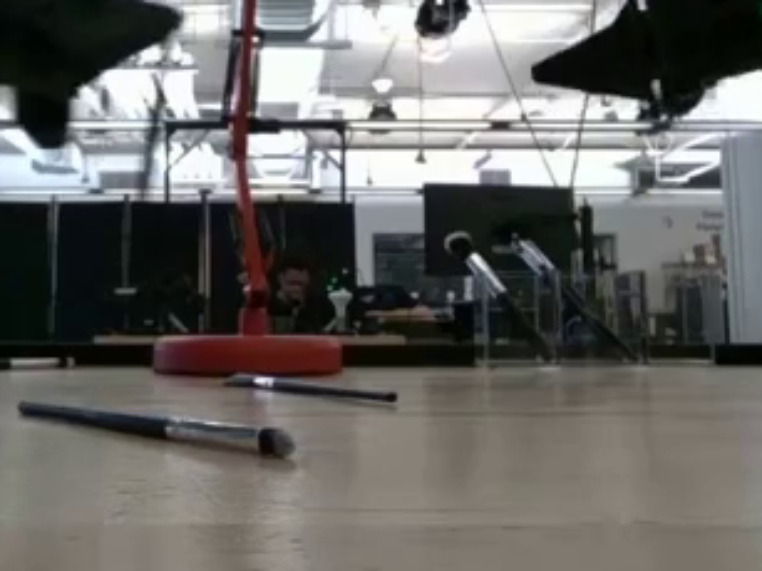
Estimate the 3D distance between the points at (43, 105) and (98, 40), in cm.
8.5
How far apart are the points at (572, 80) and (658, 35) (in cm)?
9.7
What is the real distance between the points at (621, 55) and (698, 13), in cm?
8.7
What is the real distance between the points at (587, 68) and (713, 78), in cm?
7.1
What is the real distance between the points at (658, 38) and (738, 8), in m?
0.08
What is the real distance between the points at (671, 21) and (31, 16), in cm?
32.9
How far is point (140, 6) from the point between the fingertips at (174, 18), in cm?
2.3
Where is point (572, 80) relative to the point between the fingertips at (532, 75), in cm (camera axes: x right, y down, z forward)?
1.8, 0.8, -2.3
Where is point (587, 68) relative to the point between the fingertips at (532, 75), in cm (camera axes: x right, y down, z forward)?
2.4, 0.1, -3.0
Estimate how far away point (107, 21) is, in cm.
47.3
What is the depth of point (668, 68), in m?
0.43
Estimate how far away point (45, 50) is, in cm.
48.8
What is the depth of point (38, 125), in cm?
53.5
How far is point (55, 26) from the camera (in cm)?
45.5
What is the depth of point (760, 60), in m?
0.47
